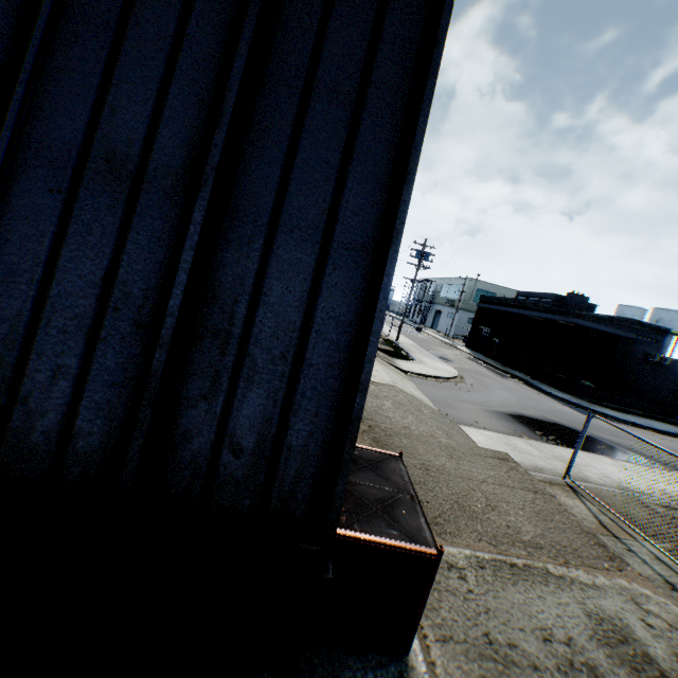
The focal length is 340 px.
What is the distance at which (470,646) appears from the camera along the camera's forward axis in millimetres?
3705

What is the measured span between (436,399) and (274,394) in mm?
14768

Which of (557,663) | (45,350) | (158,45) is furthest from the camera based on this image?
(557,663)

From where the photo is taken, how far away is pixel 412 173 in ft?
8.55

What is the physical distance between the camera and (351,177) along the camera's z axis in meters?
2.67

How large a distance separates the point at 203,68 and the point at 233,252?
1419 millimetres

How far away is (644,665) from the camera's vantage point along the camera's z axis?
13.2ft

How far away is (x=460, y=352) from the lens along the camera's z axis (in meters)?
39.5

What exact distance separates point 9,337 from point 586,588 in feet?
24.7

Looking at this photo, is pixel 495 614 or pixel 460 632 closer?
pixel 460 632

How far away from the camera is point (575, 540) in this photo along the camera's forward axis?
6.22 m

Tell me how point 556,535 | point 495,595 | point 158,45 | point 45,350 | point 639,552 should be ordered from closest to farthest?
point 45,350 < point 158,45 < point 495,595 < point 556,535 < point 639,552

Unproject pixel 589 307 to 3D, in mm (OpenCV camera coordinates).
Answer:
(26930, -3359, 36438)

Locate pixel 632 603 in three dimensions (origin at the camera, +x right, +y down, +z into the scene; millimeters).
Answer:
(4339, 3901, 5004)

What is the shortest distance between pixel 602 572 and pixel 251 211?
24.5 ft

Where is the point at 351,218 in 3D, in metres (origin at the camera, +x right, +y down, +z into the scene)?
(0.10, -0.94, 2.65)

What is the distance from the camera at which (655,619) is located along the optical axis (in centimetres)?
480

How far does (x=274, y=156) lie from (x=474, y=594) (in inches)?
218

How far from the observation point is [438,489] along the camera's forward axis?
6.75 m

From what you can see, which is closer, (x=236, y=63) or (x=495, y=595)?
(x=236, y=63)

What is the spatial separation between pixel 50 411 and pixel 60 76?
2.38 metres

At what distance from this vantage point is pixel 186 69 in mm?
2541

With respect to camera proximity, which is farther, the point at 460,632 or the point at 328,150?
the point at 460,632
